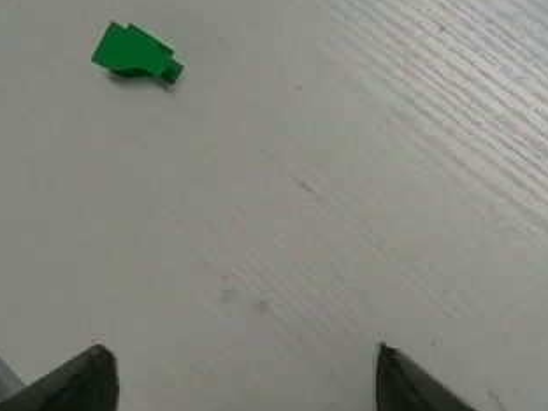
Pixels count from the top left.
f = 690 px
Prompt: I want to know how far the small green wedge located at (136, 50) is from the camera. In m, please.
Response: approximately 0.296 metres

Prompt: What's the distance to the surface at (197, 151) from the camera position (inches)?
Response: approximately 11.8 inches

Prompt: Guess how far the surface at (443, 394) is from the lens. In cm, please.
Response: approximately 11.2 centimetres

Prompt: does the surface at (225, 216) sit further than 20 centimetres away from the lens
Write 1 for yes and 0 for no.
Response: 1

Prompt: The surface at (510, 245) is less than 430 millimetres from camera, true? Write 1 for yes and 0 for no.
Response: 1

